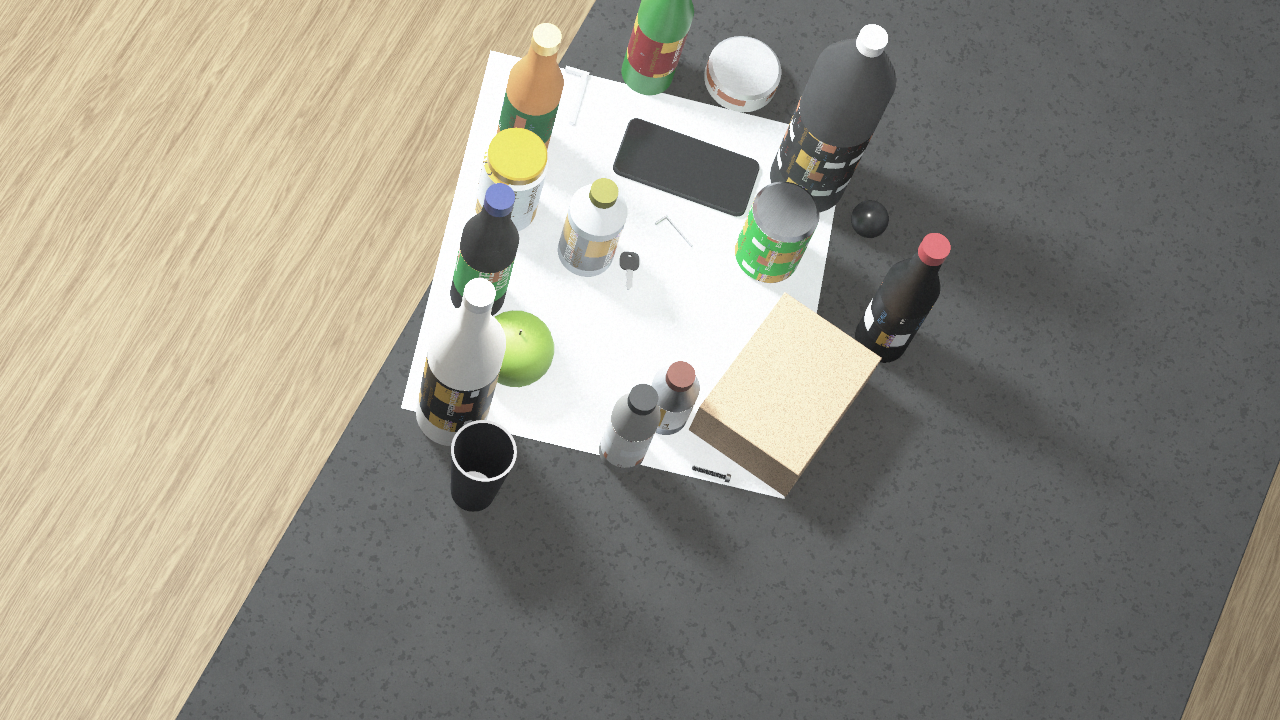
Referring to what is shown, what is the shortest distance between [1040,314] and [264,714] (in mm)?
978

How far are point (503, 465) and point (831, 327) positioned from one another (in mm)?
396

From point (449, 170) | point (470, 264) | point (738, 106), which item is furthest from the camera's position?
point (449, 170)

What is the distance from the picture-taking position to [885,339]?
8.864 ft

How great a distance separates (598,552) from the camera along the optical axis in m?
2.61

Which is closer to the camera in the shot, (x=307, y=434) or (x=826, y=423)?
(x=826, y=423)

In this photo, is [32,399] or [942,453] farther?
[32,399]

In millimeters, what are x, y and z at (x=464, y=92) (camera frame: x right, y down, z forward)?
(-268, -408, 3794)

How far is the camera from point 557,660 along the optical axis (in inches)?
100.59

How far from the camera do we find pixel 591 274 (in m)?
2.73

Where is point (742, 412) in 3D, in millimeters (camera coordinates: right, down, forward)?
(108, 56, 2628)

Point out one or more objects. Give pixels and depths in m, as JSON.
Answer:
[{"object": "bottle", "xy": [592, 228], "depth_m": 2.642}]

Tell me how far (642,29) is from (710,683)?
0.72m

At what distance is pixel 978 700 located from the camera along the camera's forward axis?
102.77 inches

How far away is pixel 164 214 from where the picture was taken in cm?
363.1

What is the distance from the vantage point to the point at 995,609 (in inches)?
104.54

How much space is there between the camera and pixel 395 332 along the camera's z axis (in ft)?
11.86

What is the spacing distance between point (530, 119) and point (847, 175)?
35.9 cm
